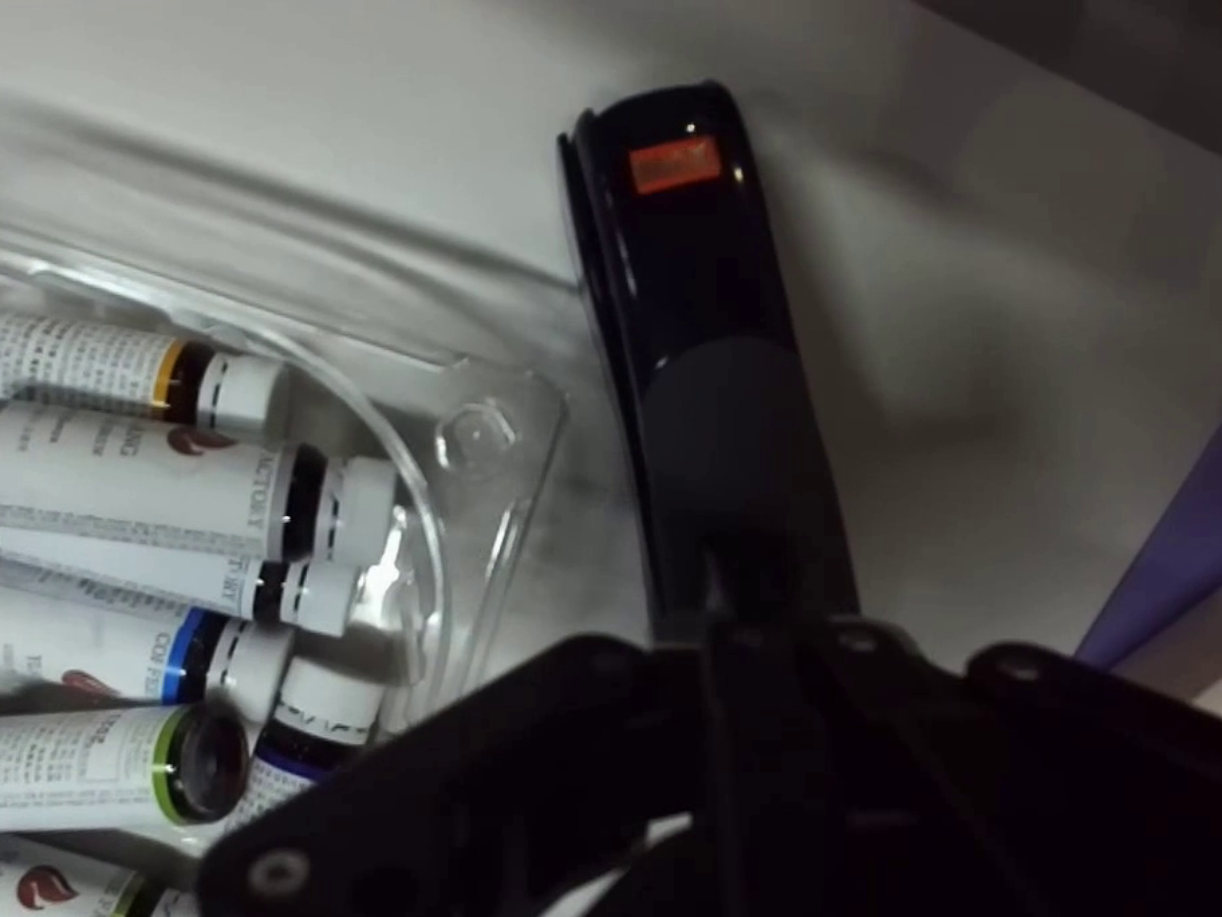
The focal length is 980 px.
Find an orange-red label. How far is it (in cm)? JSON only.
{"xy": [682, 162], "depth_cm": 17.0}
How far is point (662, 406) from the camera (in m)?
0.17
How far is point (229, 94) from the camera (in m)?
0.21
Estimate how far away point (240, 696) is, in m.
0.21
